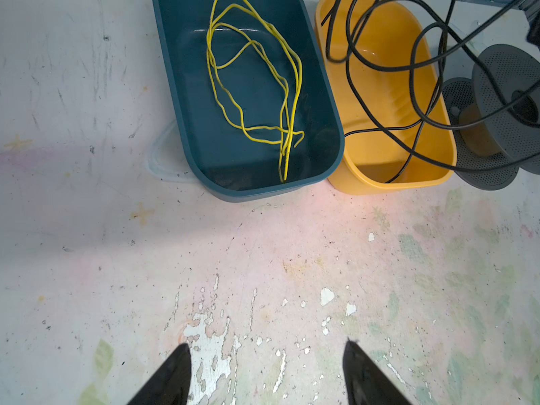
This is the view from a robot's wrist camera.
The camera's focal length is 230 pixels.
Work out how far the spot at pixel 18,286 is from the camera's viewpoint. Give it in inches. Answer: The spot at pixel 18,286 has a depth from the camera of 7.9 in.
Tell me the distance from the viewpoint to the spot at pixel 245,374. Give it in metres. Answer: In camera coordinates, the spot at pixel 245,374 has a depth of 0.229 m.
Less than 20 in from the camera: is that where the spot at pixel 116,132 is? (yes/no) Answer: yes
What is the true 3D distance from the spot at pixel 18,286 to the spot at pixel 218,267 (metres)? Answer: The spot at pixel 18,286 and the spot at pixel 218,267 sit about 0.183 m from each other.
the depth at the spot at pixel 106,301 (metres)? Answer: The spot at pixel 106,301 appears at a camera distance of 0.214 m.
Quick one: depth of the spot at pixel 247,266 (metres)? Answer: The spot at pixel 247,266 has a depth from the camera of 0.258 m.
